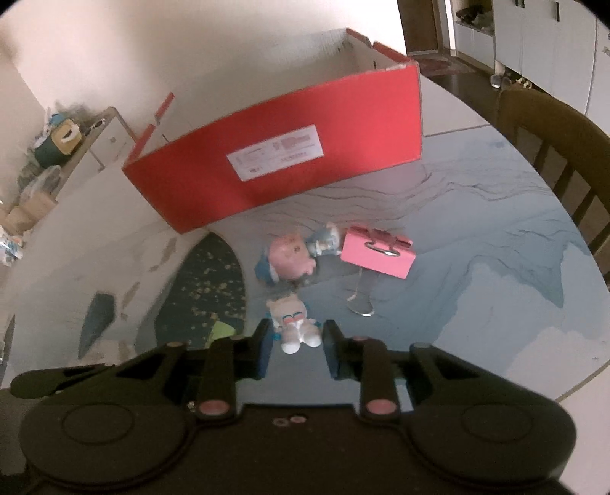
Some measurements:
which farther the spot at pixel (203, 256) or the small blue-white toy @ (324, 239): spot at pixel (203, 256)
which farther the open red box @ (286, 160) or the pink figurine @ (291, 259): open red box
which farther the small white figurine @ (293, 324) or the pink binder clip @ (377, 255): pink binder clip
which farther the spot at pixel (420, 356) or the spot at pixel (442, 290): spot at pixel (442, 290)
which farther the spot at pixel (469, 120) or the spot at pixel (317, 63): spot at pixel (317, 63)
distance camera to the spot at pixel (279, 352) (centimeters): 19.9
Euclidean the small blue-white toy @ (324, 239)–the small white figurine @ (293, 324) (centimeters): 8.5
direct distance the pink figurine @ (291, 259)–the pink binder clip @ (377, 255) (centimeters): 5.9
